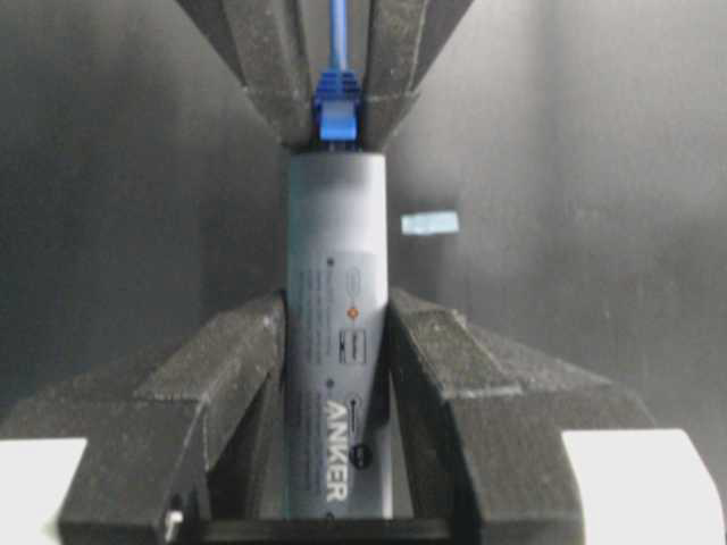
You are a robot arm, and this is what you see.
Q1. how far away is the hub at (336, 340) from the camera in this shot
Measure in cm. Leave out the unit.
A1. 14

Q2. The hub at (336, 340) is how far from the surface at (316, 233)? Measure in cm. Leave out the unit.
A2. 2

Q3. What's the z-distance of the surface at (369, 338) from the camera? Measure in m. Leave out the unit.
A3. 0.14

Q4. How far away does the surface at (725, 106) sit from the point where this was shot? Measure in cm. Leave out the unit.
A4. 21

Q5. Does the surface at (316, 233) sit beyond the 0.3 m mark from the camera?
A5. No

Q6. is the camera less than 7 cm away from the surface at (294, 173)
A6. No

